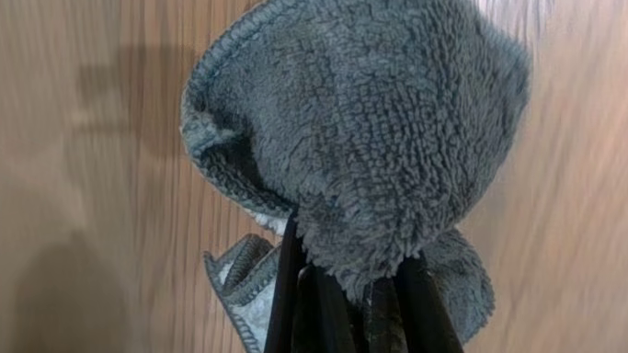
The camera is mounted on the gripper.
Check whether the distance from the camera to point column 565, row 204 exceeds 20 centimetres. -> yes
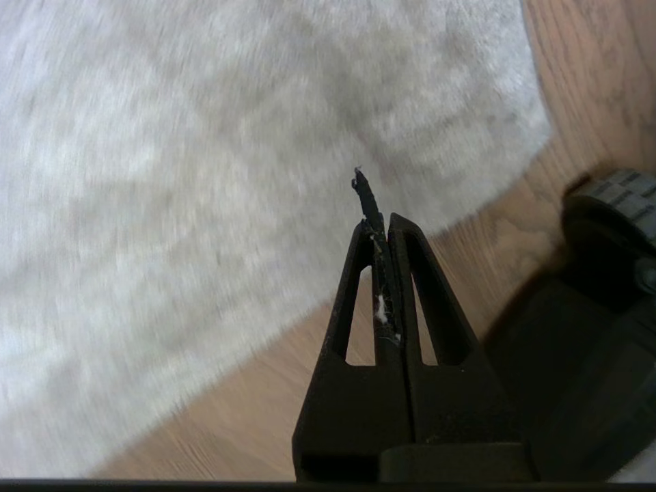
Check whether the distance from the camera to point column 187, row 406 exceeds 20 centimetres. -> yes
